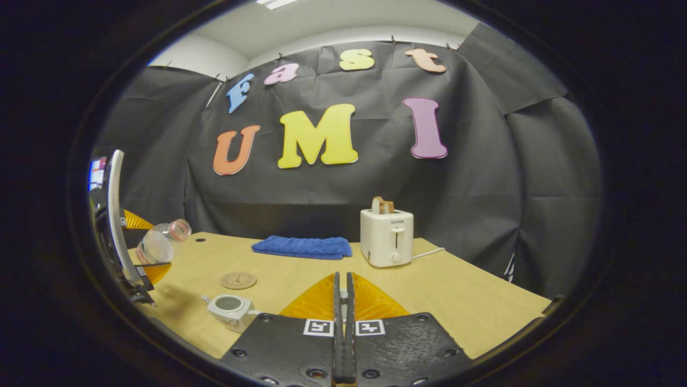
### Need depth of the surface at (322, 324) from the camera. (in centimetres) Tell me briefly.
6.3 centimeters.

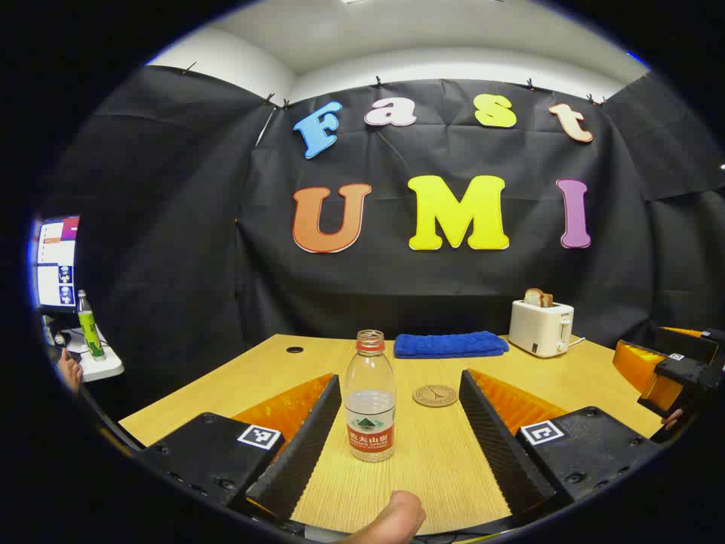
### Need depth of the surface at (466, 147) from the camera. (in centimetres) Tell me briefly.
73.8 centimeters.

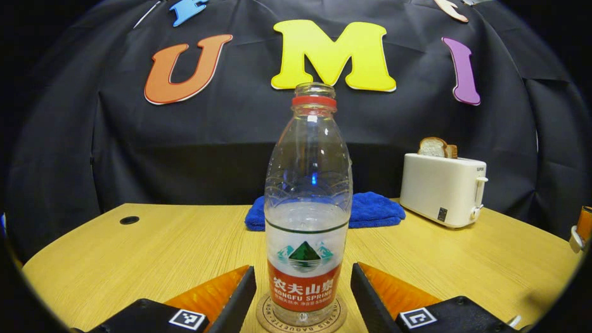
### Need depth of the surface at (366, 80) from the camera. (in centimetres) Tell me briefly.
47.8 centimeters.

